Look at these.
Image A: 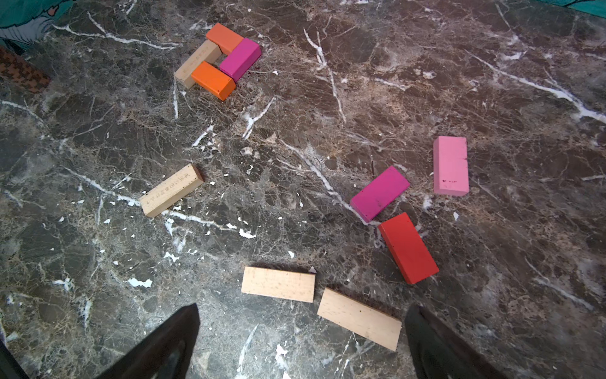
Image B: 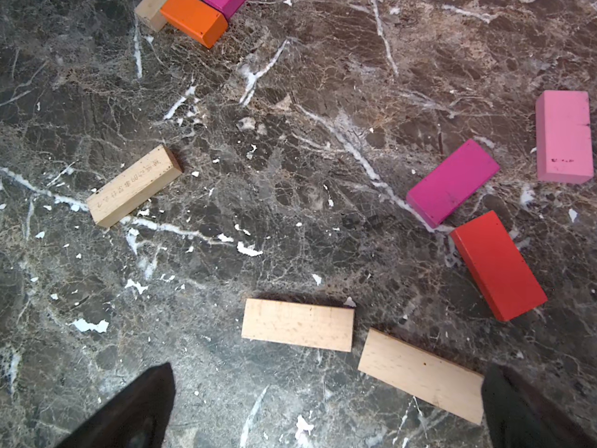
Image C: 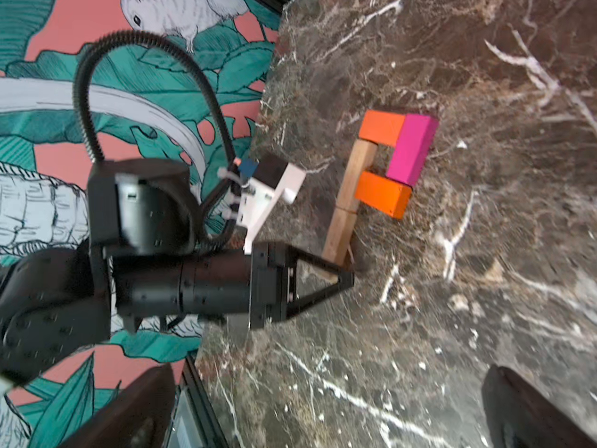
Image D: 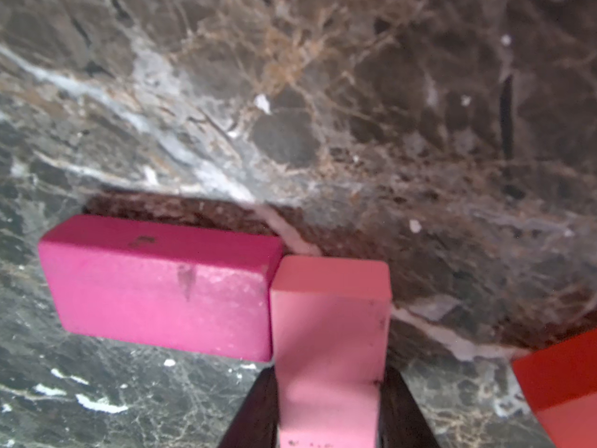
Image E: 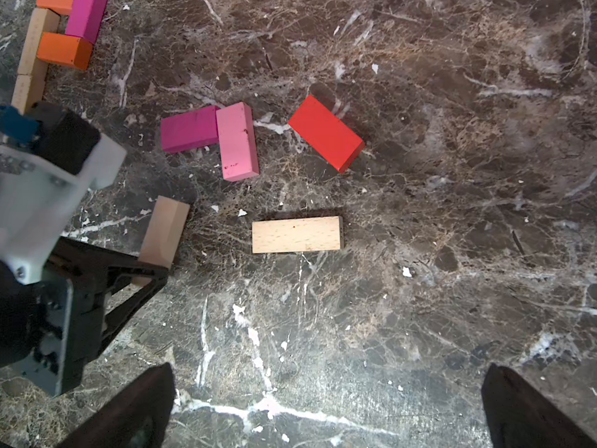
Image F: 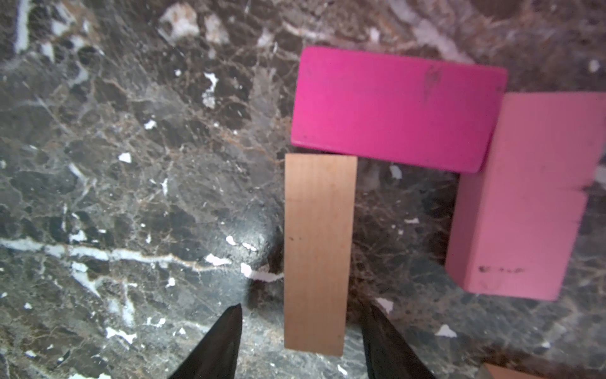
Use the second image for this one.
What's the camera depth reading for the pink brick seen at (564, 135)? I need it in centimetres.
Approximately 21.9cm.
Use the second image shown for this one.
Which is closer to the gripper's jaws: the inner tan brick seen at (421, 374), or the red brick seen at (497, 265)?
That's the inner tan brick.
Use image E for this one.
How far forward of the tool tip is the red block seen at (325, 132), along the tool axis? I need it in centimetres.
19.1cm from the fingertips.
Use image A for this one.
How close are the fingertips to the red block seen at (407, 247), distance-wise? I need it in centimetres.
15.9cm.
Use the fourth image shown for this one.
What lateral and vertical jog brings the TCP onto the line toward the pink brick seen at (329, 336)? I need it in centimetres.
That's 0.1cm to the right and 2.5cm up.
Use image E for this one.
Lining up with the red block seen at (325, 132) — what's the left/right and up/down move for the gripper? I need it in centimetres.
About 0.1cm to the left and 1.9cm up.
